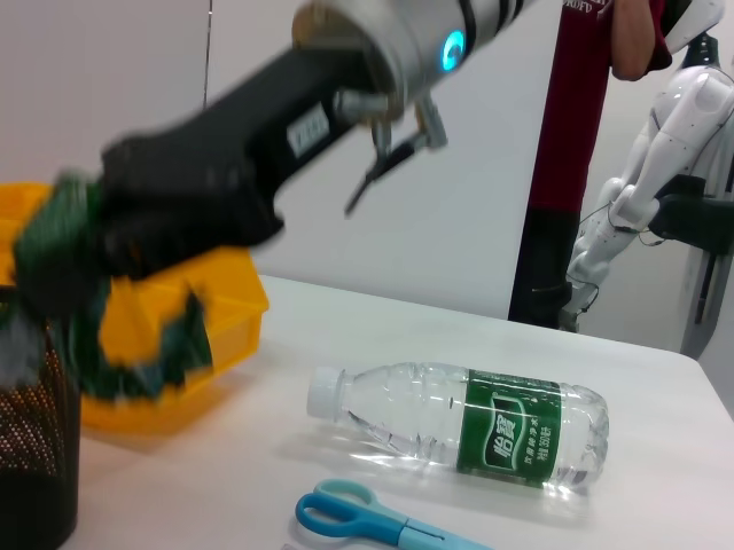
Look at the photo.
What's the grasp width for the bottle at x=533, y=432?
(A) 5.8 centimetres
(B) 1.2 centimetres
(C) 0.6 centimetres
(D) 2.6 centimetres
A
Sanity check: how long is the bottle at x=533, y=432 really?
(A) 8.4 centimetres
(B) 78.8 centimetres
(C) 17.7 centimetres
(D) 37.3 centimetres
C
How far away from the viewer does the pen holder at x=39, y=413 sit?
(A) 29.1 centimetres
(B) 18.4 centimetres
A
